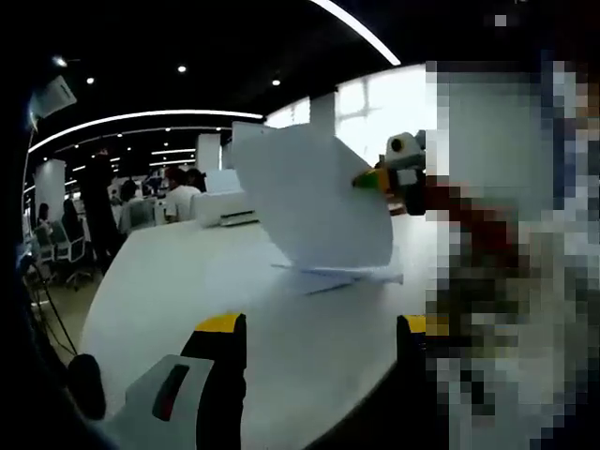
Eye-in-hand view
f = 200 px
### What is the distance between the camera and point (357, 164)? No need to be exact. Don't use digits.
twenty-six centimetres

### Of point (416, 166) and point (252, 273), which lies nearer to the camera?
point (416, 166)

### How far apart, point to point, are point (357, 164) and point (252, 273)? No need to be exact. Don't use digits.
thirty centimetres

